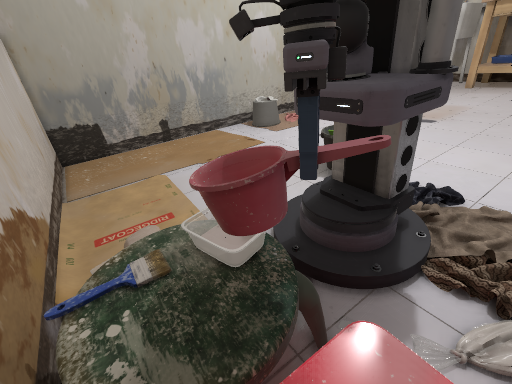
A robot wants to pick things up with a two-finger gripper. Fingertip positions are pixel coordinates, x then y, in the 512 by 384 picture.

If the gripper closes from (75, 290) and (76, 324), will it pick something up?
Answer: No

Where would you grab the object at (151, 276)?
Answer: [[111, 278], [121, 294]]

